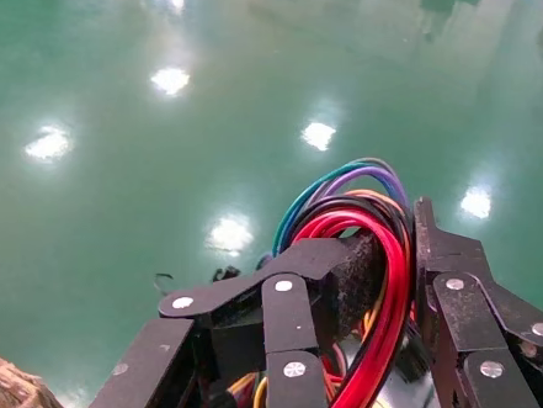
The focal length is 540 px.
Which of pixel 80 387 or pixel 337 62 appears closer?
pixel 80 387

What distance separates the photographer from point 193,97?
2329 millimetres

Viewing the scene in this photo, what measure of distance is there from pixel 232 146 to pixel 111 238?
0.630 metres

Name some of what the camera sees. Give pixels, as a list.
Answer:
- wires [388,274]

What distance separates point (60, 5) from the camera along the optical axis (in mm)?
2793

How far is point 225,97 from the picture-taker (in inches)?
93.27

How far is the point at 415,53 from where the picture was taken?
10.019ft

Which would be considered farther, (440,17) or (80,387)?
(440,17)

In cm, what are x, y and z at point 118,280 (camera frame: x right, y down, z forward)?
(-40.7, 21.0, 156.0)

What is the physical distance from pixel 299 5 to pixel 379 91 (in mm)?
1000

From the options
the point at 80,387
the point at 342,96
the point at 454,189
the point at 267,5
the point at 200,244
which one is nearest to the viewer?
the point at 80,387

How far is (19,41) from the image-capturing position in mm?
2470

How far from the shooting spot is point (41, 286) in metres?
1.516

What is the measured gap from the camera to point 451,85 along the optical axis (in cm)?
281.6

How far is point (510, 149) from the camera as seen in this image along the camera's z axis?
2394mm

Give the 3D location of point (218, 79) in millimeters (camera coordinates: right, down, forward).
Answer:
(-225, -556, 2482)

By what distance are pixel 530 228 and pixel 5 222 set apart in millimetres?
1779

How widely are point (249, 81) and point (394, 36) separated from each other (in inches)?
46.02
